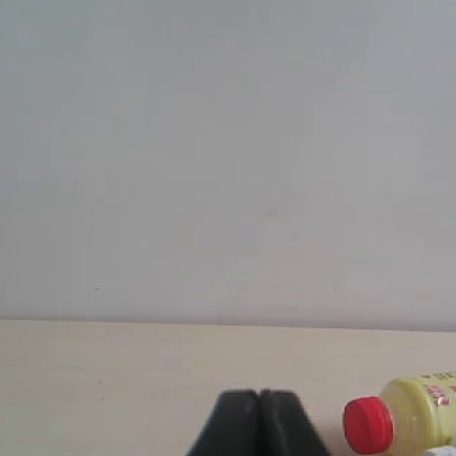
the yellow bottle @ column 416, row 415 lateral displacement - Right: 11 cm
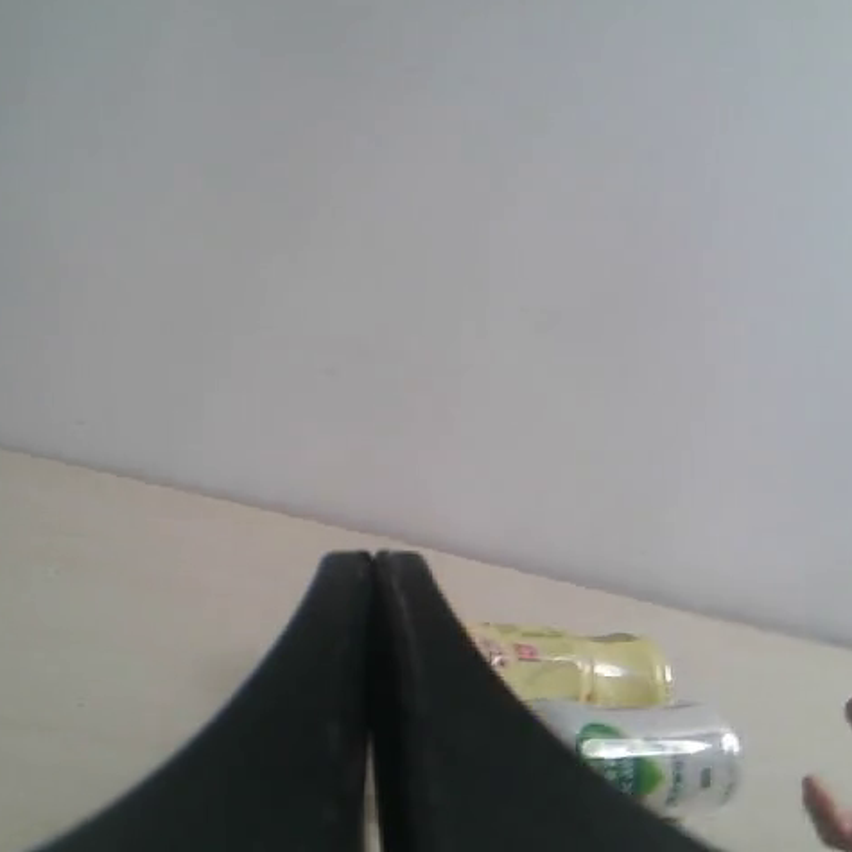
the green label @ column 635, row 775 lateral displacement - Right: 14 cm
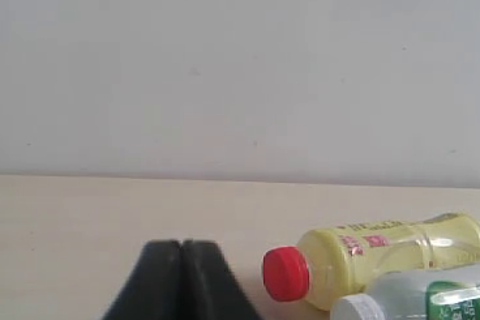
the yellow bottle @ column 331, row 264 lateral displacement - Right: 11 cm
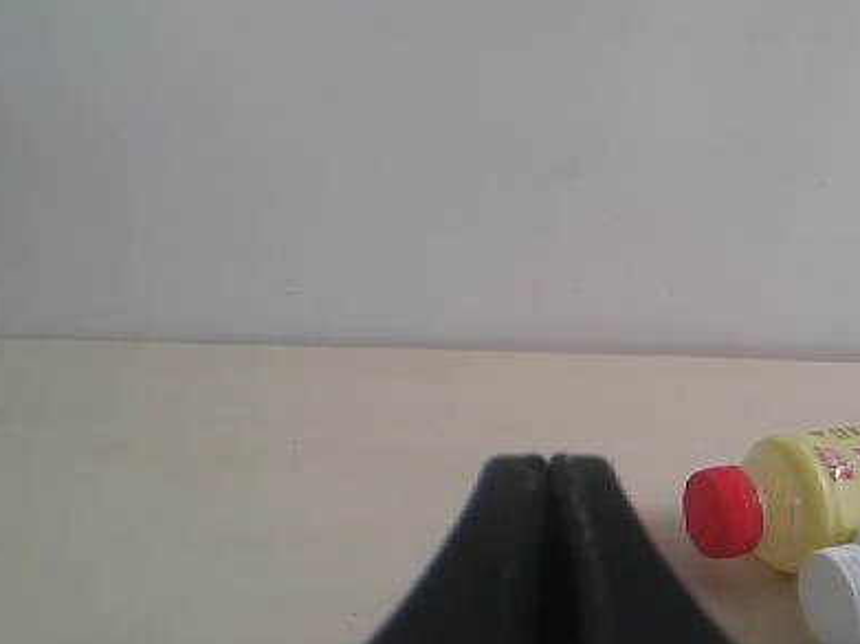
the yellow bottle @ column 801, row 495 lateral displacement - Right: 11 cm
